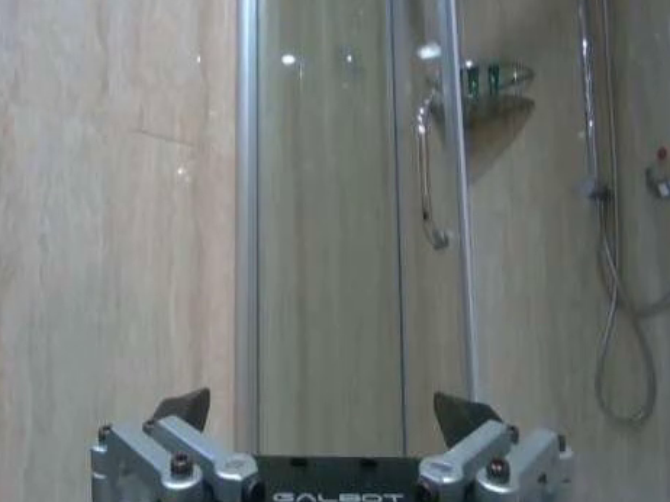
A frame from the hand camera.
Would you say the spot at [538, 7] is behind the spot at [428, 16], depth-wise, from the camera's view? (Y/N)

Y

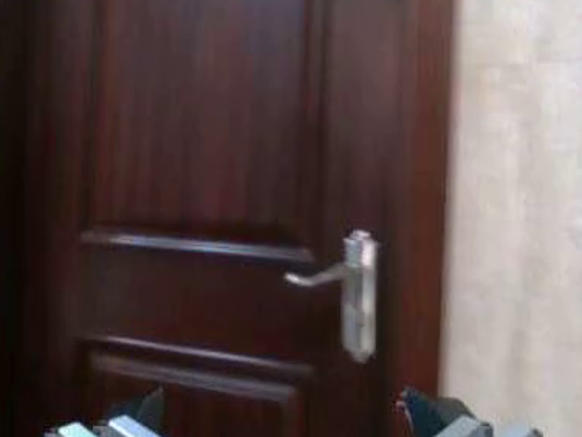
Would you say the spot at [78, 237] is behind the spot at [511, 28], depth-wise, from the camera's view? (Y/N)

Y

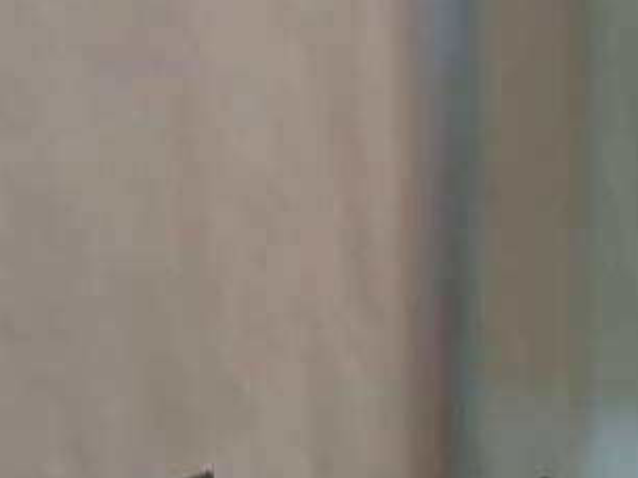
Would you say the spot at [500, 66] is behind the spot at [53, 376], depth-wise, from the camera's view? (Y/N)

Y

